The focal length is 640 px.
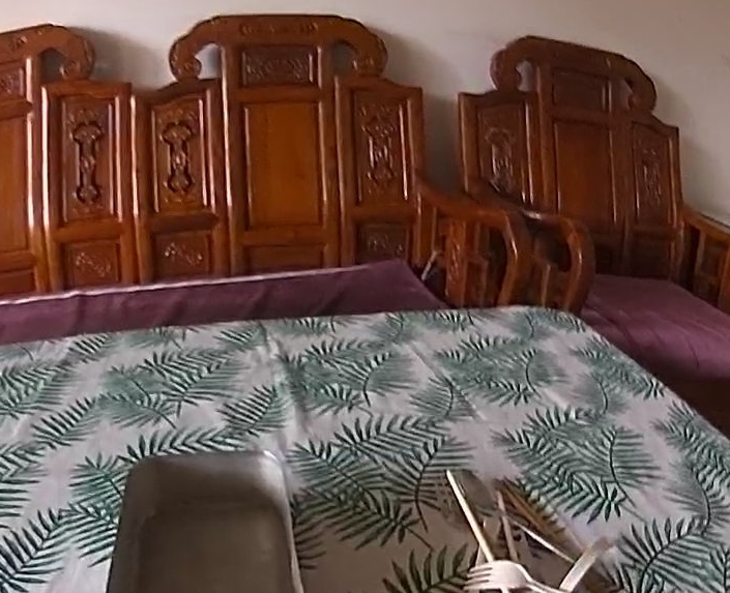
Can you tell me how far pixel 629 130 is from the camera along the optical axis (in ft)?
5.558

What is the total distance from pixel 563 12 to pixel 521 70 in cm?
24.4

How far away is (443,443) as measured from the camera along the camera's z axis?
2.017 feet

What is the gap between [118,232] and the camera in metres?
1.439

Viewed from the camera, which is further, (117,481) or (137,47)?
(137,47)

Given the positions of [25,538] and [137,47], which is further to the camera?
[137,47]

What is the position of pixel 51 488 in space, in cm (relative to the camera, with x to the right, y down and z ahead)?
(-28.3, 16.2, 50.4)

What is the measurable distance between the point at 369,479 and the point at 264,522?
111 mm

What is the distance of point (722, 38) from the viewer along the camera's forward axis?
5.721 feet

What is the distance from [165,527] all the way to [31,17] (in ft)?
4.725

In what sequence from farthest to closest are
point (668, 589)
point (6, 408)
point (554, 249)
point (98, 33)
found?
point (98, 33)
point (554, 249)
point (6, 408)
point (668, 589)

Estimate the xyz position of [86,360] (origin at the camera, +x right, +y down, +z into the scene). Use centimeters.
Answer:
(-35.7, 7.1, 76.5)

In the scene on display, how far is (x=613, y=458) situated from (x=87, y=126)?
1.347 metres

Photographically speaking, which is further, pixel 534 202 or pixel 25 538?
pixel 534 202

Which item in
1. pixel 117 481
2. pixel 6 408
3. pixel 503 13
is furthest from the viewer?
pixel 503 13

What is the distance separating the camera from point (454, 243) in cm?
134.2

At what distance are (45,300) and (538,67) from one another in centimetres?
137.4

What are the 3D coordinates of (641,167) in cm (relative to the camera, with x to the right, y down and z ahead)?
(79.2, -41.1, 171.4)

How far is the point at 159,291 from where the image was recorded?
1.376 m

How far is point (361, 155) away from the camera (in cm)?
155.6

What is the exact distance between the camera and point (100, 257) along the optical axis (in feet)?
4.711

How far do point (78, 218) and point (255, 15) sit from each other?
655 millimetres

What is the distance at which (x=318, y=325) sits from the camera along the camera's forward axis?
2.942ft
